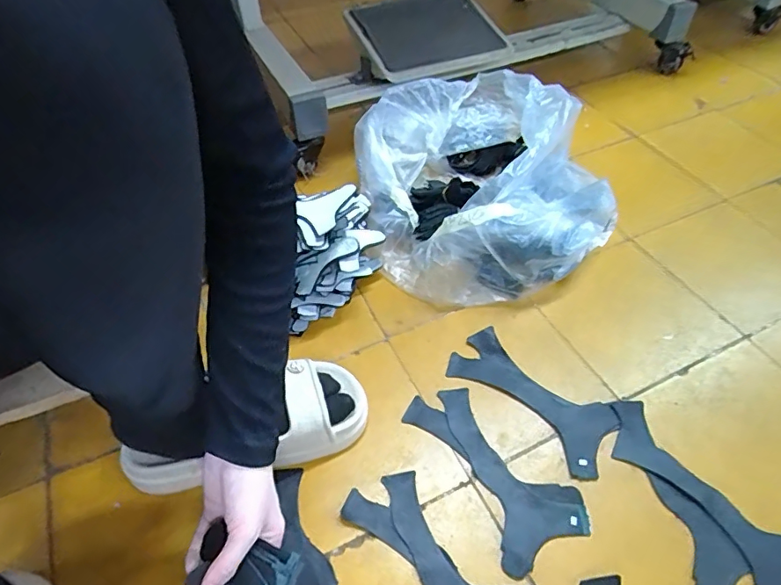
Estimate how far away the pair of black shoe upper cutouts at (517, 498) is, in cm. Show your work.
Edges: (416, 397), (532, 568)
True span ≈ 21.7 cm
Span in the image = √((532 - 416)² + (568 - 397)²) = 207 px
Focal length ≈ 510 px
Distance = focal length · true span / span in the image = 510 · 21.7 / 207 = 53.5 cm
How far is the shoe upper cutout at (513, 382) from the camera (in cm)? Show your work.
Edges: (450, 357), (597, 477)
True span ≈ 21.8 cm
Span in the image = √((597 - 450)² + (477 - 357)²) = 190 px
Distance = focal length · true span / span in the image = 510 · 21.8 / 190 = 58.5 cm
